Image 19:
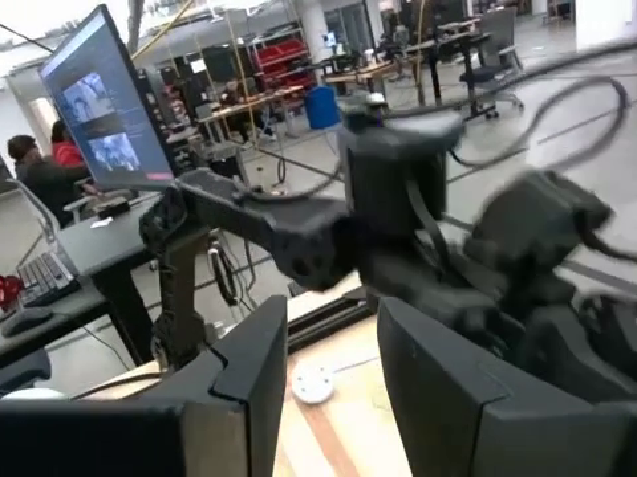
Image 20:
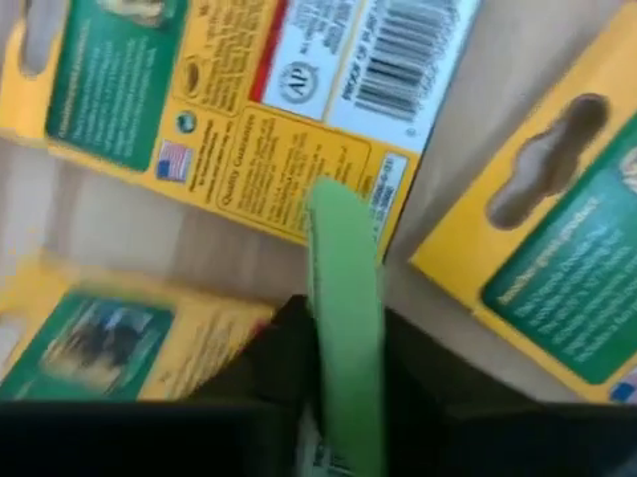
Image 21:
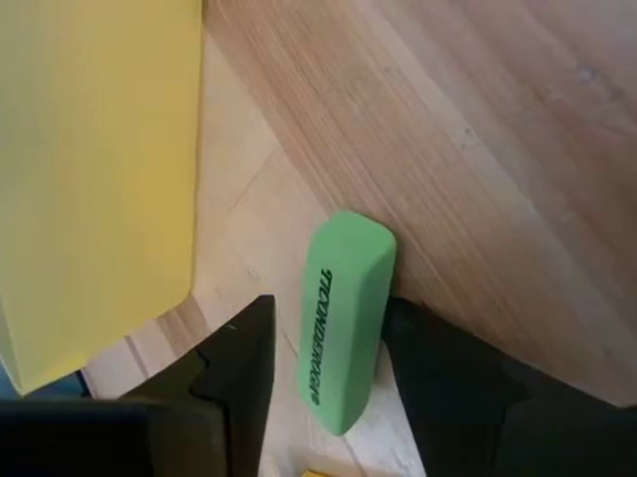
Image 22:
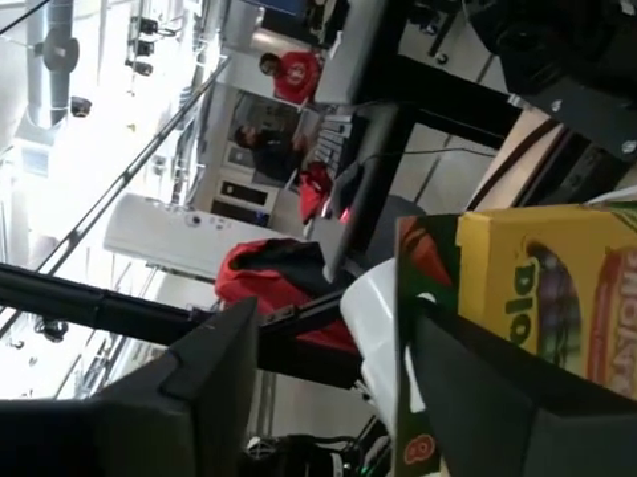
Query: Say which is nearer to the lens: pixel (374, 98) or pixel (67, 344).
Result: pixel (374, 98)
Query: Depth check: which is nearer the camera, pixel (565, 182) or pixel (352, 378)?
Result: pixel (565, 182)
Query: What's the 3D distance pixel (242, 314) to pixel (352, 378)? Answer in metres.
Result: 0.40 meters
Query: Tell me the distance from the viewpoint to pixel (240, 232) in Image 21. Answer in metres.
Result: 0.13 meters
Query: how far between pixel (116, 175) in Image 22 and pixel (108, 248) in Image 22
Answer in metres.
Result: 0.76 meters
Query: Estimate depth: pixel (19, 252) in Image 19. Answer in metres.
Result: 3.89 meters
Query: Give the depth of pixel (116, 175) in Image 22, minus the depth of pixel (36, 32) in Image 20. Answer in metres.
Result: 4.12 meters
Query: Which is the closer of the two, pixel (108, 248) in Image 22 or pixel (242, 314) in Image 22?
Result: pixel (242, 314) in Image 22
